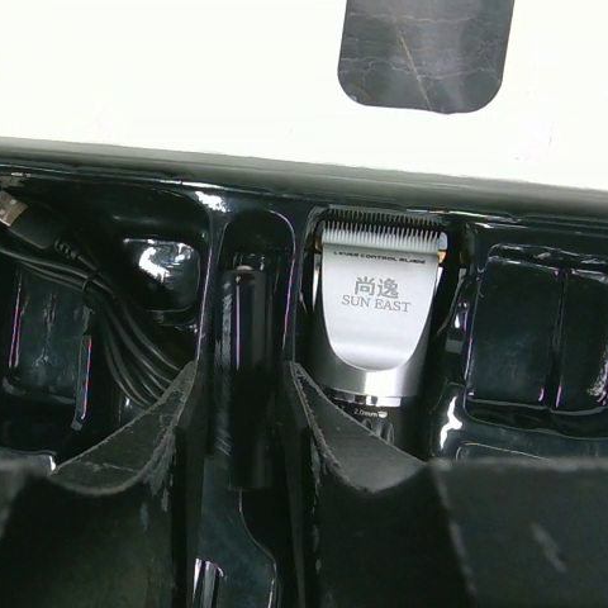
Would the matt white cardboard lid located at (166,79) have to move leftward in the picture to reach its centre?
No.
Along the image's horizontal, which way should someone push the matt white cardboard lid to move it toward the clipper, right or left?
Right.
